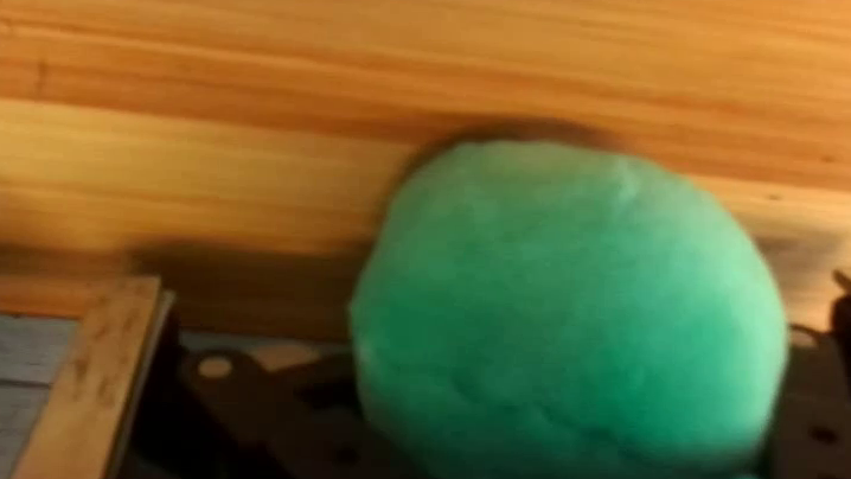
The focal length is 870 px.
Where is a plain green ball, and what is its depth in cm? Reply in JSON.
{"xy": [570, 334], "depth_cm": 9.6}
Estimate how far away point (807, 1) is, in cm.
10.7
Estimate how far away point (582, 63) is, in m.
0.11
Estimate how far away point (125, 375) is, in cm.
10.5
